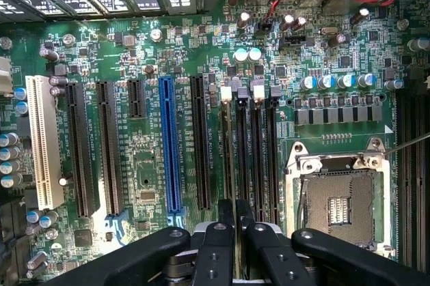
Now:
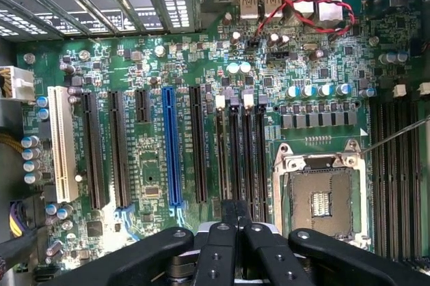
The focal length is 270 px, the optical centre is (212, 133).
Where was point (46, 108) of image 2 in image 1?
[25, 100]
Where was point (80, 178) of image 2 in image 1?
[65, 181]
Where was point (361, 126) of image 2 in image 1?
[385, 122]
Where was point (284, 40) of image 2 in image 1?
[300, 22]
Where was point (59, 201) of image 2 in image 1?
[40, 208]
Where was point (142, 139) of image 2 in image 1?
[136, 137]
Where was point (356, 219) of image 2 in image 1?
[378, 227]
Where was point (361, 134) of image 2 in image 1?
[386, 131]
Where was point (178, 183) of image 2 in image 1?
[178, 187]
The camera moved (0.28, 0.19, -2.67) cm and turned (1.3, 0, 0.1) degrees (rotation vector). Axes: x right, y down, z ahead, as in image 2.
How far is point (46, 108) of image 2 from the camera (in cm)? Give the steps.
In image 1: (25, 100)
Lens distortion: small
Without the rotation = (25, 100) rotated by (-1.3, 0, -0.1) degrees = (25, 107)
Shift in x = 25 - 46 = -21 px
Pixels from centre = 25 - 212 = -187 px
Depth = (focal length × move right - pixels from centre × move ahead) / shift = (270 × 0.28 - (-187) × (-2.67)) / (-21) = (75.6 - 499.29) / (-21) = -423.69 / (-21) = 20.2 cm
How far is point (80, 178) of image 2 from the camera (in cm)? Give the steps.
In image 1: (65, 181)
Lens distortion: small
Without the rotation = (65, 181) rotated by (-1.3, 0, -0.1) degrees = (64, 188)
Shift in x = 64 - 80 = -16 px
Pixels from centre = 64 - 212 = -148 px
Depth = (focal length × move right - pixels from centre × move ahead) / shift = (270 × 0.28 - (-148) × (-2.67)) / (-16) = (75.6 - 395.16) / (-16) = -319.56 / (-16) = 20.0 cm
